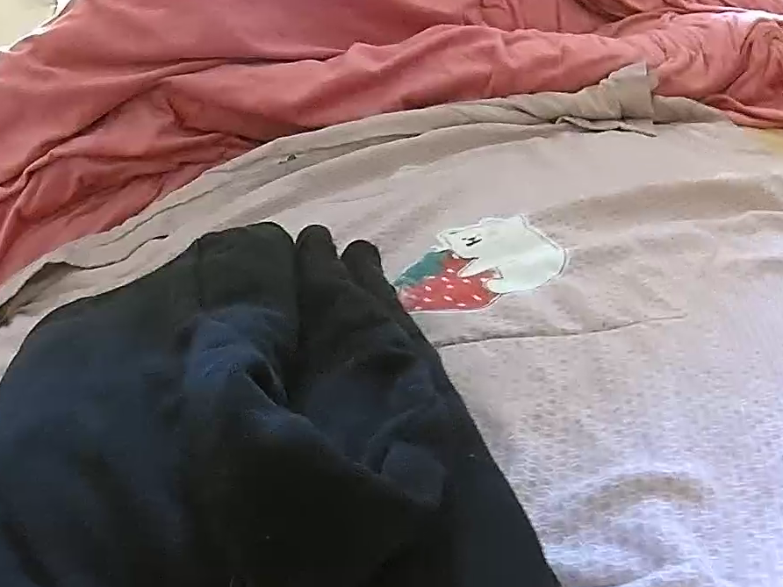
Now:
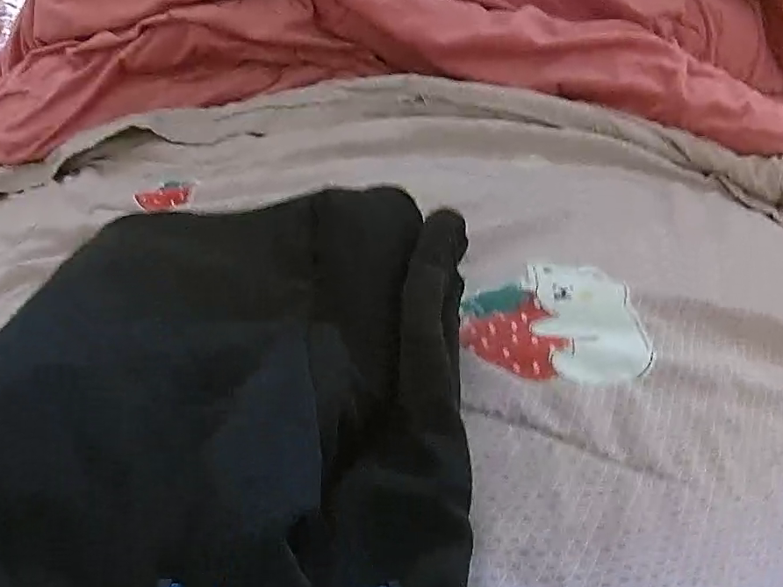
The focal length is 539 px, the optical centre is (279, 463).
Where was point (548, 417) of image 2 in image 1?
[505, 325]
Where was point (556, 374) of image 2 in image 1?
[496, 295]
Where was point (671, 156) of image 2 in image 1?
[519, 119]
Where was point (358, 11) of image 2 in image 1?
[213, 100]
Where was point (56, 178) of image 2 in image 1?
out of view
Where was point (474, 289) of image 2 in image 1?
[400, 269]
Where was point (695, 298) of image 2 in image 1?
[581, 201]
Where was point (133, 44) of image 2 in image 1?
[25, 191]
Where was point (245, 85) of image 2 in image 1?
[136, 200]
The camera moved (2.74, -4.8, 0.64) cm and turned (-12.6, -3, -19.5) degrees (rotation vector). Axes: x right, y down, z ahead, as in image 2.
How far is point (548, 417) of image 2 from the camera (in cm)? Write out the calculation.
Same point in image 1: (505, 325)
Lens distortion: too large to triangulate
Depth ~ 18.5 cm
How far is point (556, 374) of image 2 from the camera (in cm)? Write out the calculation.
Same point in image 1: (496, 295)
Lens distortion: too large to triangulate
Depth ~ 19.5 cm
